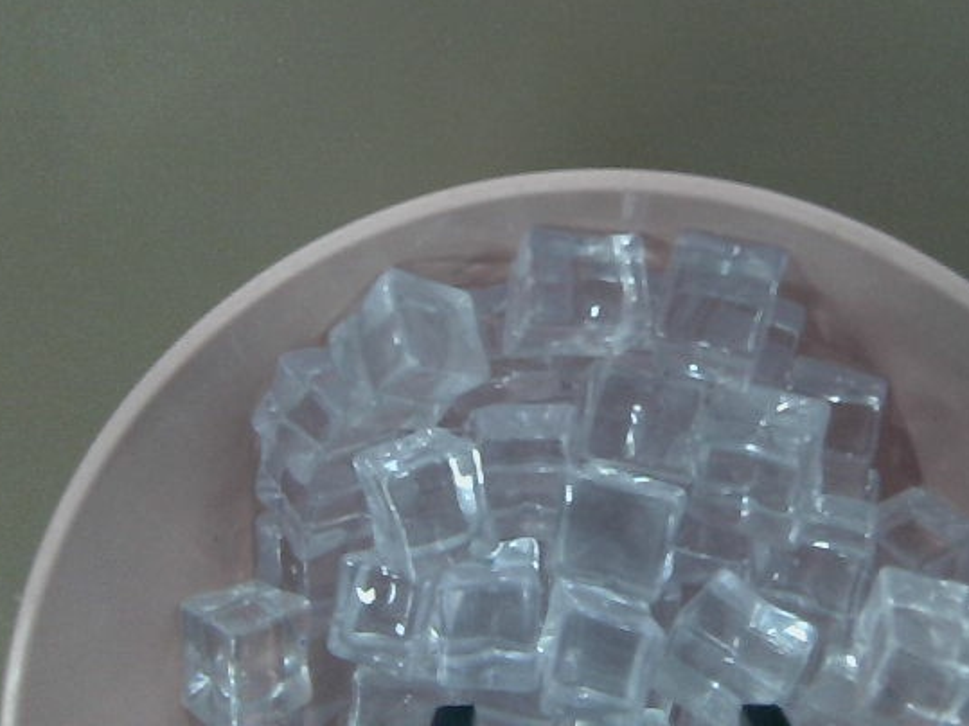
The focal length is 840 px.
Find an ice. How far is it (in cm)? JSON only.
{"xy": [247, 631], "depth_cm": 17.0}
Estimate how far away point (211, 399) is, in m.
0.156
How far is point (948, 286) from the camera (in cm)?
12.8
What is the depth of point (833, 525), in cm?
16.6
